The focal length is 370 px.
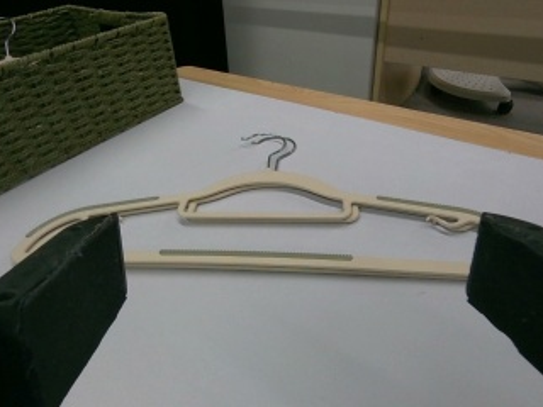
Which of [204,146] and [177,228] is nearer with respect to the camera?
[177,228]

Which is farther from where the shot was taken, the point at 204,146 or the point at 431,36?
the point at 431,36

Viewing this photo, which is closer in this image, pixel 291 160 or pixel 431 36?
pixel 291 160

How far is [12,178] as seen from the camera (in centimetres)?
38.8

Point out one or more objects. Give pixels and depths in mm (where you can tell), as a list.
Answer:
- basket (31,94): 379 mm
- hanger (260,255)

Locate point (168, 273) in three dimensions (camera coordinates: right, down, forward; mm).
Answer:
(-79, 54, 281)

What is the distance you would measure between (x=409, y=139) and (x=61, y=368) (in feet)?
1.342

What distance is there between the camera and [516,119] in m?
1.625

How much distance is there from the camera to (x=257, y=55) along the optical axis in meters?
1.681

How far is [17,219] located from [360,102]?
45.4 cm

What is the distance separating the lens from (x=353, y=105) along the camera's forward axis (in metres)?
0.538

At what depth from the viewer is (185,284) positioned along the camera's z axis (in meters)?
0.272

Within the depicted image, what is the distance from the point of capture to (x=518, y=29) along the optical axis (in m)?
1.155

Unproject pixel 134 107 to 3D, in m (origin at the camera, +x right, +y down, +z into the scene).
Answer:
(-0.182, -0.127, 0.484)

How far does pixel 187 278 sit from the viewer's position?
27.6 centimetres

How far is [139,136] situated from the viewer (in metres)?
0.468

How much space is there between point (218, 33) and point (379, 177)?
1299 millimetres

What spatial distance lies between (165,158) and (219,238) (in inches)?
6.24
